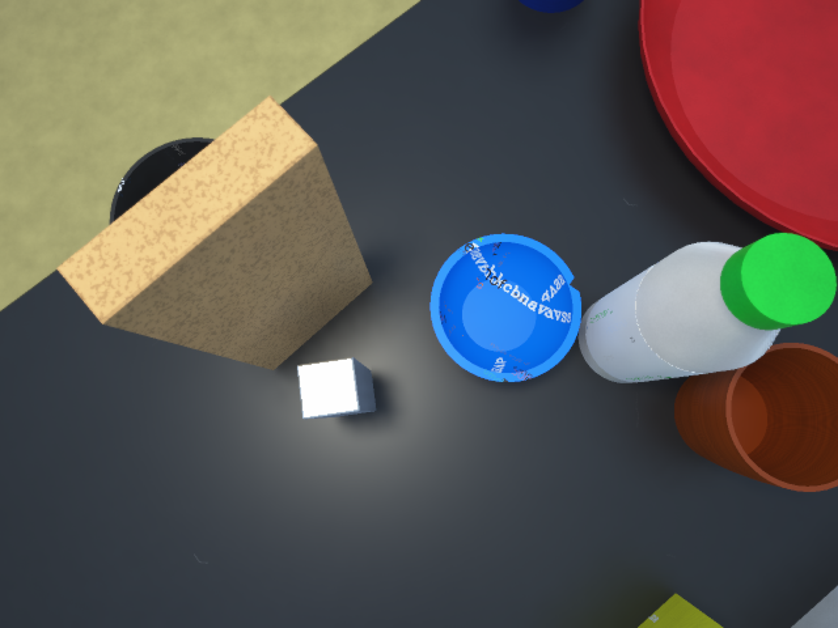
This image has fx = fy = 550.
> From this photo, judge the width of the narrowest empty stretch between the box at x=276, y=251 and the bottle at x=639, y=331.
12.4 centimetres
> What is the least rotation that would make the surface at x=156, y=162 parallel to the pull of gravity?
0 deg
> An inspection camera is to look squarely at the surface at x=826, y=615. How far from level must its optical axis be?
0 deg
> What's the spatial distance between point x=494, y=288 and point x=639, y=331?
10.3 centimetres
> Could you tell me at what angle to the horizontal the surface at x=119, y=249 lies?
0 deg
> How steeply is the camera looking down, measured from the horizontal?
80 deg
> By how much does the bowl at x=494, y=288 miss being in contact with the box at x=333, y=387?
4.0 centimetres
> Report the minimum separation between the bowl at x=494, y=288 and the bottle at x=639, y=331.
0.8 centimetres
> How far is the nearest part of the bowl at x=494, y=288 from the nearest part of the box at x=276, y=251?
3.7 centimetres
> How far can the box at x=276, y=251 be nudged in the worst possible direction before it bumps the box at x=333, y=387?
2.5 centimetres
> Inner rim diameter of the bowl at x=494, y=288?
7.1 centimetres
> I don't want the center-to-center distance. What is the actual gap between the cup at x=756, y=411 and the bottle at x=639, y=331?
0.9 centimetres
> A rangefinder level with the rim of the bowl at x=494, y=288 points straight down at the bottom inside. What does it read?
2.7 centimetres
